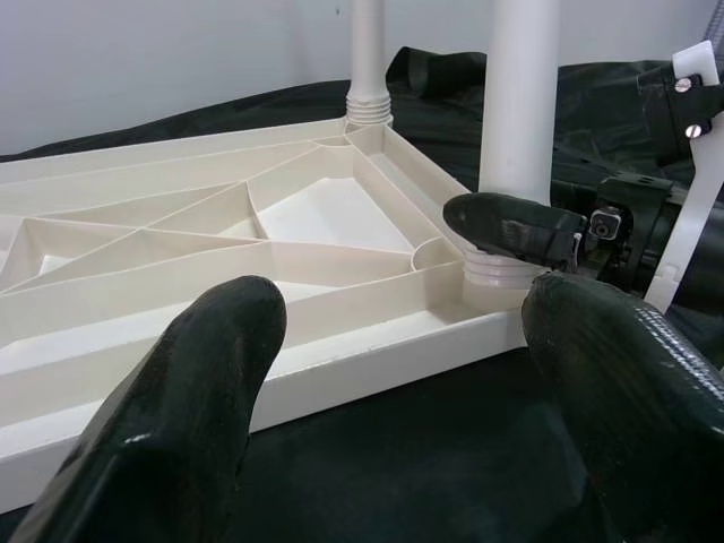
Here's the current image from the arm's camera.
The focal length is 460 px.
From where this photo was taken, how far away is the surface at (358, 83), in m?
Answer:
Approximately 0.453 m.
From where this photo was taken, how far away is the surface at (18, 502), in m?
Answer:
Approximately 0.173 m.
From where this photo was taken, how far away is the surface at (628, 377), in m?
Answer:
Approximately 0.066 m.
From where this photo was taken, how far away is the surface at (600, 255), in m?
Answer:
Approximately 0.198 m.
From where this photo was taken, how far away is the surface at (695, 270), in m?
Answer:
Approximately 0.173 m.
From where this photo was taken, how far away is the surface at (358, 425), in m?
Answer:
Approximately 0.218 m.
